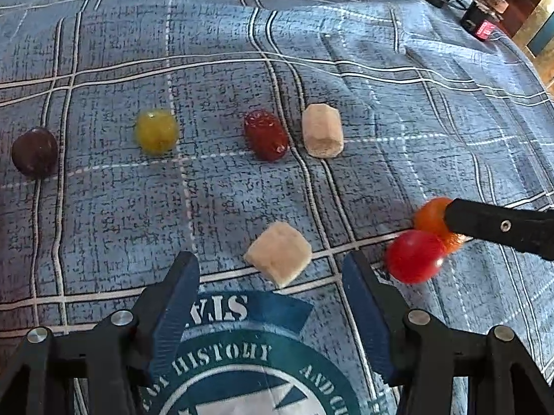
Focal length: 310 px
Moving the pale cube located at <279, 254> over to the green grape requires a horizontal shift in the frame to the left.
To reach the dark plum, the green grape would have to move horizontally in the image, toward the left.
Which way the green grape moves to reach the red date, left or right in the image: right.
Vertical direction in the photo, the dark plum to the pale cube located at <279, 254>: down.
the on-screen vertical direction for getting the pale cube located at <279, 254> to the green grape is up
